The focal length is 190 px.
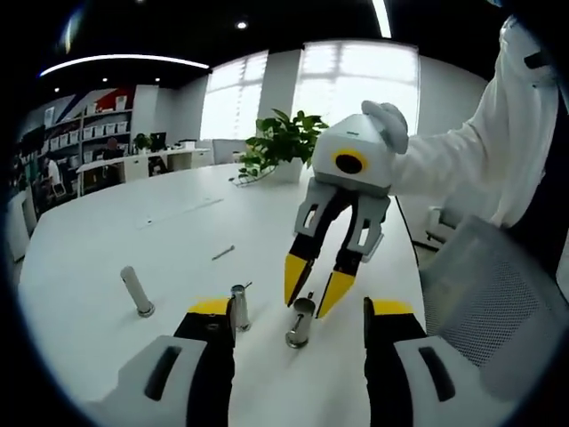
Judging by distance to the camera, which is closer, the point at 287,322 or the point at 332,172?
the point at 332,172

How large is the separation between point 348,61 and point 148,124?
490.7 centimetres

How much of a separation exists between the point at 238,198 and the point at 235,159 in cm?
120.6

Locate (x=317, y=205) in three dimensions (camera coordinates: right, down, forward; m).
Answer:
(0.021, -0.011, 0.189)

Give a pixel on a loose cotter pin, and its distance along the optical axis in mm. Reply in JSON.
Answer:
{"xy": [223, 252], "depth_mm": 314}

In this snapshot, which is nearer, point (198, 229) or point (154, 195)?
point (198, 229)

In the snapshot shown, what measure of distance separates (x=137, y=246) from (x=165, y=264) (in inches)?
3.95

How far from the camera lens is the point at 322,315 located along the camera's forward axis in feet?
0.49

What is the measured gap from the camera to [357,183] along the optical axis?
6.61 inches

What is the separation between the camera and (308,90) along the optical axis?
2346 mm

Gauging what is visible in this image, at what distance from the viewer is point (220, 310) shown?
8.5 cm

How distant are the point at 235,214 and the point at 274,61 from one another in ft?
10.55

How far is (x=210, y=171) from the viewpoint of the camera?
39.46 inches

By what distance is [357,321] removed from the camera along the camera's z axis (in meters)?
0.21

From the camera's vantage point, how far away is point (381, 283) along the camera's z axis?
287 millimetres

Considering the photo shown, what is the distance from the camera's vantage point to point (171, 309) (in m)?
0.18

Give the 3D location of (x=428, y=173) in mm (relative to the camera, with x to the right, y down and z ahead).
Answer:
(175, -58, 204)
